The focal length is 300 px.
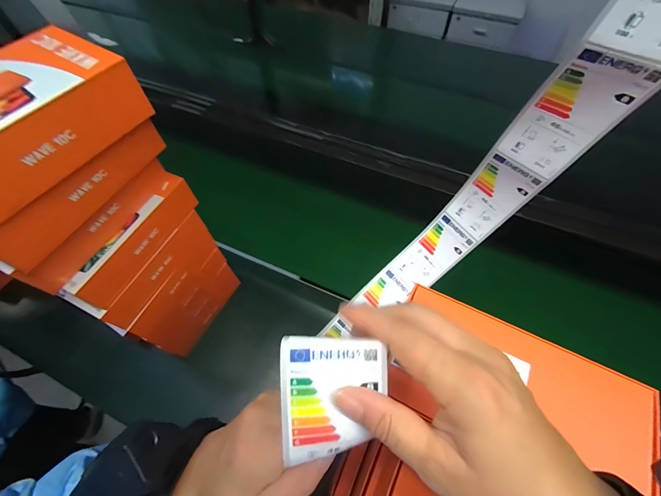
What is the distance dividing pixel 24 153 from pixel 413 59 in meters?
2.256

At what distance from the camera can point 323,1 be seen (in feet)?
5.963

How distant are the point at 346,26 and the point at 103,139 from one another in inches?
84.47

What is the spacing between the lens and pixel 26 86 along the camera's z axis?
235 millimetres

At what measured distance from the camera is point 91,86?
0.793ft

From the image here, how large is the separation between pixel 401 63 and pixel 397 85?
138 millimetres

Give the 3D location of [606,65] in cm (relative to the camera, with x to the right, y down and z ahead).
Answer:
(16.0, -10.6, 17.5)

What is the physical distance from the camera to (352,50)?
2.043 metres

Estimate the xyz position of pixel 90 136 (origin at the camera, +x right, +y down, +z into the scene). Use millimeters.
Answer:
(-210, -97, 263)

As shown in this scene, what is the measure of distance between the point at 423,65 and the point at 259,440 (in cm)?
234.3

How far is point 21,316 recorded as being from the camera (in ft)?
2.225

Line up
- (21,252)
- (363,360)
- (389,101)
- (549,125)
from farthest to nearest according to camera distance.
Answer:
(389,101) > (21,252) > (549,125) > (363,360)

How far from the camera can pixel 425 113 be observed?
7.056 ft

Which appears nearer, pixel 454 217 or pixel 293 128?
pixel 454 217

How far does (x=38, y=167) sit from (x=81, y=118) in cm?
5.2

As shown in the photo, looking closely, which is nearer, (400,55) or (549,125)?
(549,125)

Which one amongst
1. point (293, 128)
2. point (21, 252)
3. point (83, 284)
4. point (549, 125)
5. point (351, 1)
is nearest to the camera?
point (549, 125)

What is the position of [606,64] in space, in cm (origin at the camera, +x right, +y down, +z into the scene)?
(15.9, -10.6, 17.3)

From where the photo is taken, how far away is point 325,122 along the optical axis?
239.6 cm

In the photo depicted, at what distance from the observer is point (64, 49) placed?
0.265 metres

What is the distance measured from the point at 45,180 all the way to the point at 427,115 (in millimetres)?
2297

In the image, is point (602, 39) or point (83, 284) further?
point (83, 284)

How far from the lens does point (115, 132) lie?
0.918 ft
